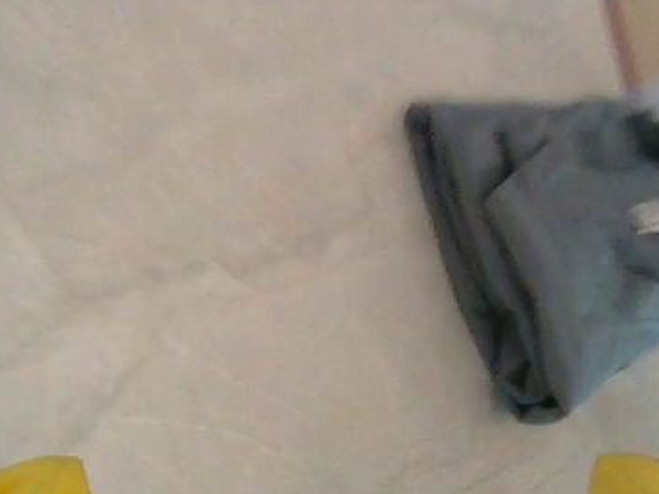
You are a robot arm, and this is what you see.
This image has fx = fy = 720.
depth from camera for the inside-out t-shirt at <573, 265>
Give it in cm.
34.0 centimetres
How far away does the small white tag at <654, 215> sit from the point where this was shot (cm)?
40.3 centimetres
Of pixel <634, 149> and pixel <346, 443>, which lies nearer to the camera?
pixel <346, 443>
Quick one: depth of pixel <63, 37> (cm)?
25.0 centimetres
How far away from the viewer does pixel <311, 485> sit (cm)?
27.8 centimetres
Estimate the camera's range to pixel <413, 8>. Give it in cm.
39.5 centimetres
